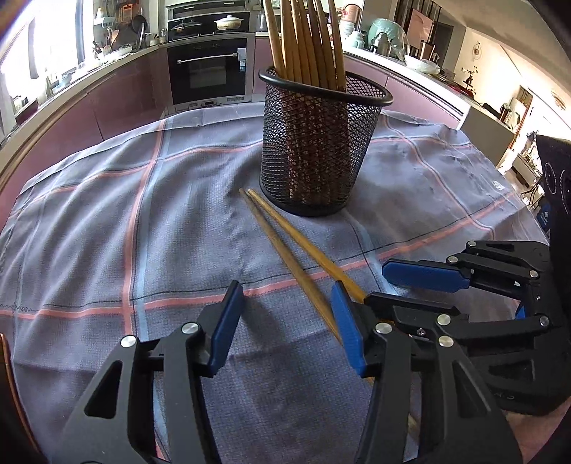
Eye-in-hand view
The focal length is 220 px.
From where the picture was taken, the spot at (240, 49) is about 1.497 m away.
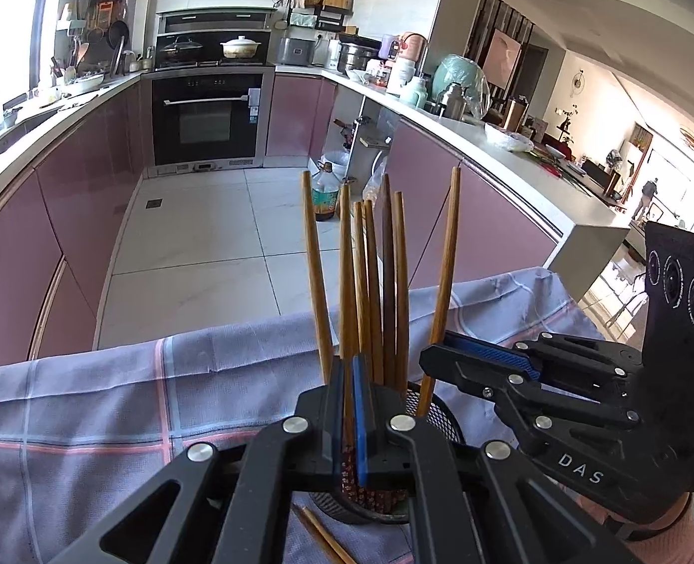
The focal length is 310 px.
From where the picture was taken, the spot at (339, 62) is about 1.632 m away.
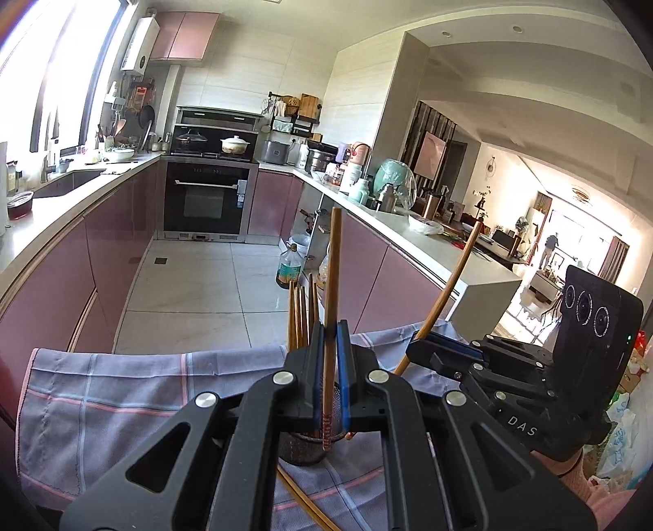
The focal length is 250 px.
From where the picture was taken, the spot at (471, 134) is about 3.547 m away.
